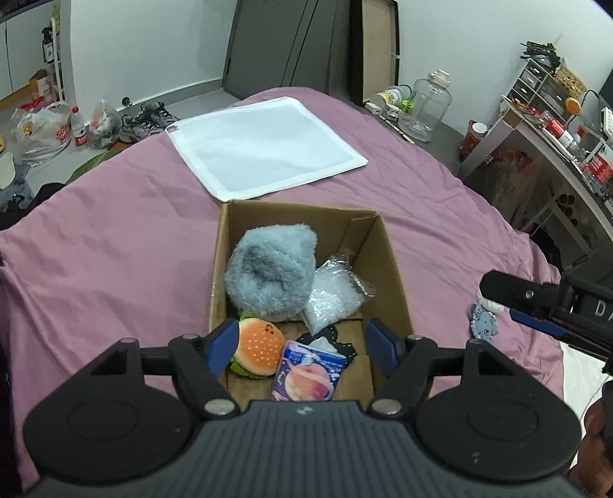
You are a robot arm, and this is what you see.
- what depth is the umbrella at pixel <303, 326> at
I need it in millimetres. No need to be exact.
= not in view
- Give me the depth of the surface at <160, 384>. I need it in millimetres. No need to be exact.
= 211
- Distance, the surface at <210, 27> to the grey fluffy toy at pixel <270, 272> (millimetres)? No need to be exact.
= 1555
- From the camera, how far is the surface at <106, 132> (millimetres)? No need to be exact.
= 913
